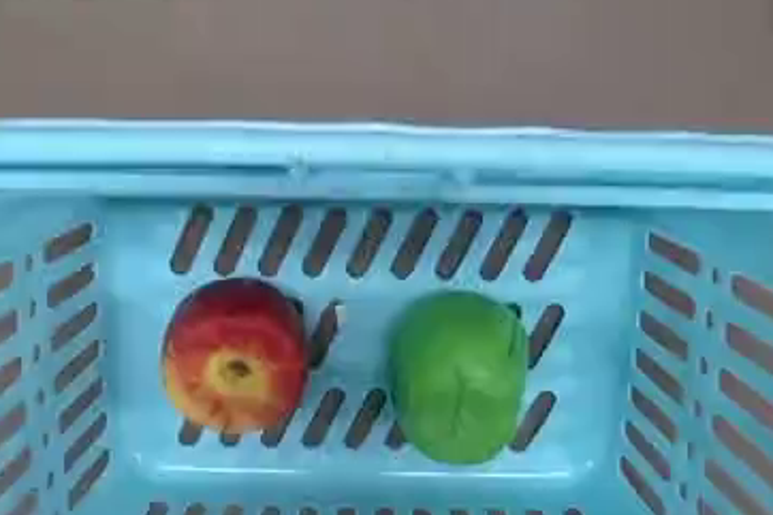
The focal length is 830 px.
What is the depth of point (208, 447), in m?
0.44
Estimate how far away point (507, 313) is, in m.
0.38
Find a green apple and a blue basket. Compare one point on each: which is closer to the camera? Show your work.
Green apple: pixel (458, 351), depth ≈ 35.3 cm
Blue basket: pixel (727, 300), depth ≈ 31.4 cm
Depths: 31.4 < 35.3
Closer: blue basket
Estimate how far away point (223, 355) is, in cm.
35.8
